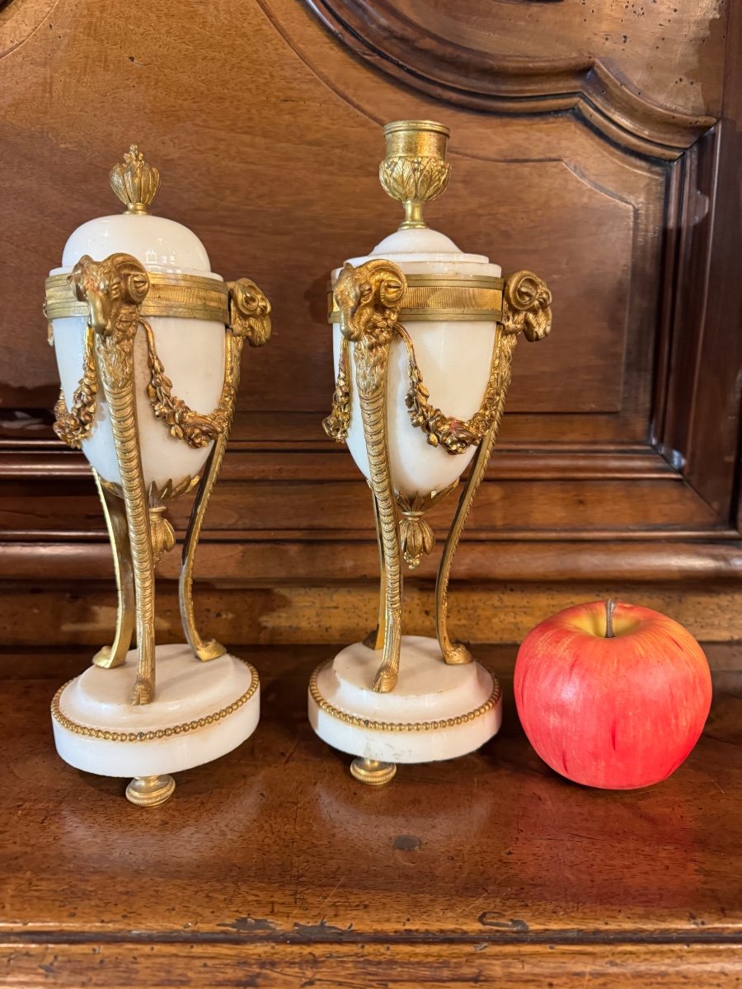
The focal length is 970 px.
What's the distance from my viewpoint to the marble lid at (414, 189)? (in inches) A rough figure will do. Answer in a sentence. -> Seen from the camera, the marble lid at (414, 189) lies at a depth of 15 inches.
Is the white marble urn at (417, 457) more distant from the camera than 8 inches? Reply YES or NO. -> YES
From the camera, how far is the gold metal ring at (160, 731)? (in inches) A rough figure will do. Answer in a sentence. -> The gold metal ring at (160, 731) has a depth from the camera of 15 inches.
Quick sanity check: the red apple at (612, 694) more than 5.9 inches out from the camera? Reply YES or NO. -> YES
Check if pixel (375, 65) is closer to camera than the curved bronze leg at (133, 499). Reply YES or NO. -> NO
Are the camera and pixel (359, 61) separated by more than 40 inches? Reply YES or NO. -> NO
